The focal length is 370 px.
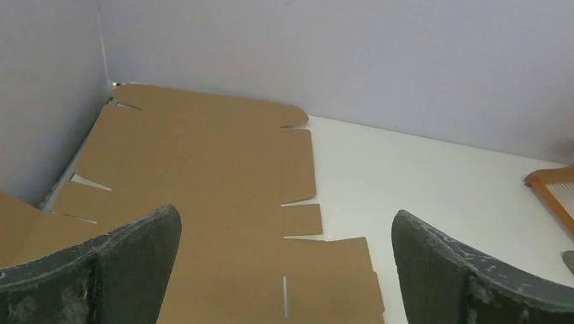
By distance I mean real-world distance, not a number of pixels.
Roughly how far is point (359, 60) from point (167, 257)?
0.595m

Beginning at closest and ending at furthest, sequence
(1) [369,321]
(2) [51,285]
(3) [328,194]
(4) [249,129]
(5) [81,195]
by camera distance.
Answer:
(2) [51,285] → (1) [369,321] → (5) [81,195] → (3) [328,194] → (4) [249,129]

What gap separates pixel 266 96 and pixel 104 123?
0.963ft

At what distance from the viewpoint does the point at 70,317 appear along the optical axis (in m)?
0.080

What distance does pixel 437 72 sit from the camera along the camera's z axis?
0.669 metres

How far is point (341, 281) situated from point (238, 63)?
0.422m

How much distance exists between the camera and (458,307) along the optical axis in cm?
8.3

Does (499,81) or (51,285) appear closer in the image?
(51,285)

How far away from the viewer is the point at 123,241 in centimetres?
10.3

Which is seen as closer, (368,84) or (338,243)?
(338,243)

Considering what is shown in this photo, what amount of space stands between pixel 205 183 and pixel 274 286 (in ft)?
0.653

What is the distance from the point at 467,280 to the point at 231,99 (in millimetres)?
693

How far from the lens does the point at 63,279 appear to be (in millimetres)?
78

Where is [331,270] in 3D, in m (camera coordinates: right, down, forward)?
(0.063, 0.153, 0.518)

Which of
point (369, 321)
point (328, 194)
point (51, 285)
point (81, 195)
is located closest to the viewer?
point (51, 285)

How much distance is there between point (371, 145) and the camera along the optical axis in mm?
727

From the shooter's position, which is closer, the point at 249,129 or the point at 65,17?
the point at 65,17

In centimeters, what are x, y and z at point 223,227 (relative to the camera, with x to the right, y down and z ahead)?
(-9.1, 9.5, 53.5)

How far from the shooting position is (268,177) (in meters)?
0.617

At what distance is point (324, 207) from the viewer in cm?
59.5

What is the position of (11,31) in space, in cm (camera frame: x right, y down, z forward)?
(-32.2, -15.3, 44.3)

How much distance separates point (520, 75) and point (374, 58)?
27.2cm

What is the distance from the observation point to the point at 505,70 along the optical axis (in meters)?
0.657
